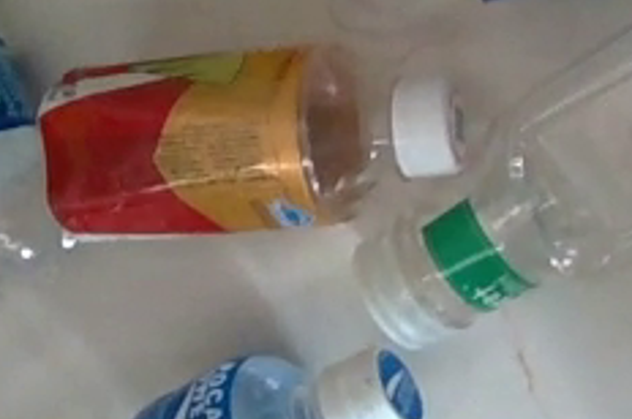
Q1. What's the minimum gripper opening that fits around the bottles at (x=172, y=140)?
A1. 5.4 cm

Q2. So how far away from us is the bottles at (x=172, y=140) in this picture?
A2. 32.3 cm

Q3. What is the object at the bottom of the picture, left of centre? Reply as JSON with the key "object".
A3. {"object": "bottle"}

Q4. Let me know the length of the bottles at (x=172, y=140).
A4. 13.0 cm

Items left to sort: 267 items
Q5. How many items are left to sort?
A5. 267 items

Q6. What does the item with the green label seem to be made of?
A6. Clear plastic

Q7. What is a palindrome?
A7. A palindrome is a word or phrase that reads the same forwards and backwards, such as "level".

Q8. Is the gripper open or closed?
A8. Can't tell; no gripper is visible

